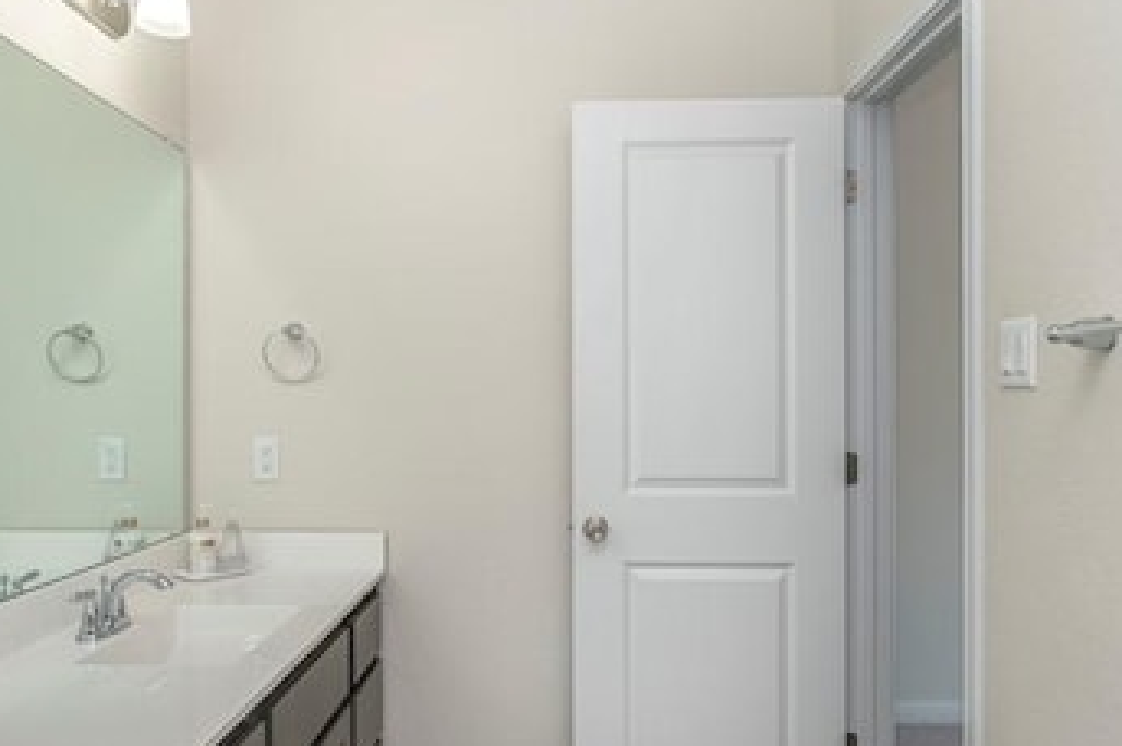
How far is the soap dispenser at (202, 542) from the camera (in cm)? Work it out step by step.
Endpoints: (202, 515), (202, 578)
Actual span ~ 17.1 cm
Apparent span = 578 - 515 = 63 px
Focal length ~ 870 px
Distance from the camera = focal length * actual span / apparent span = 870 * 17.1 / 63 = 236.1 cm
